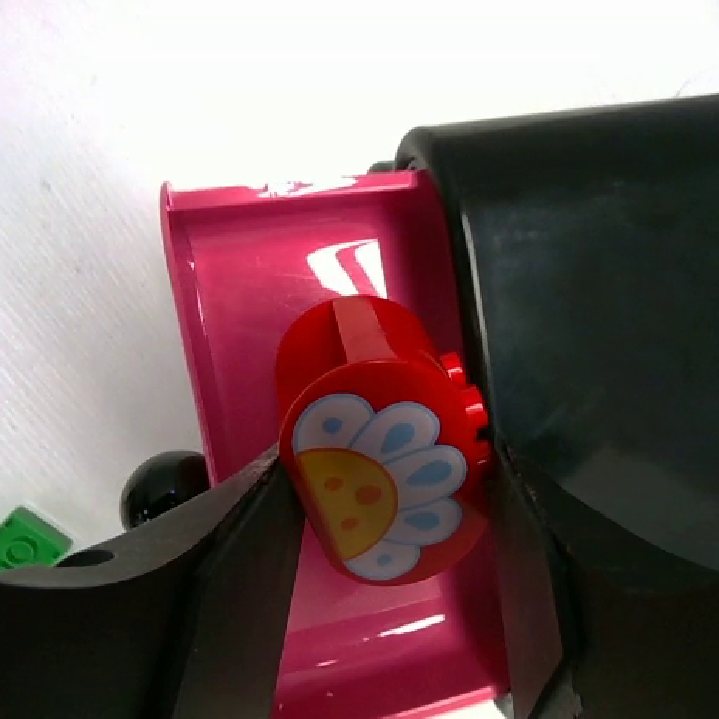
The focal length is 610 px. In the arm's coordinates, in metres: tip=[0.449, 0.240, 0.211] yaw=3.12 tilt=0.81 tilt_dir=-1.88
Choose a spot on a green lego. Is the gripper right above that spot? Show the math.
Green lego: at (17, 543)
Spot straight below the gripper: (400, 448)
Error right in the picture: about -0.149 m
Error up in the picture: about -0.083 m
Picture right, in the arm's axes = (cos(yaw), sin(yaw)) = (cos(3.12), sin(3.12)) = (-1.000, 0.022)
Picture up, in the arm's axes = (-sin(yaw), cos(yaw)) = (-0.022, -1.000)
Move = error right * picture right + error up * picture up = -0.149 * (-1.000, 0.022) + (-0.083) * (-0.022, -1.000) = (0.151, 0.080) m
New position = tip + move = (0.449, 0.240) + (0.151, 0.080) = (0.600, 0.320) m
Distance to move = sqrt(0.151^2 + 0.080^2) = 0.171 m
Lined up (within 0.02 m)? 0.171 >= 0.02, so no
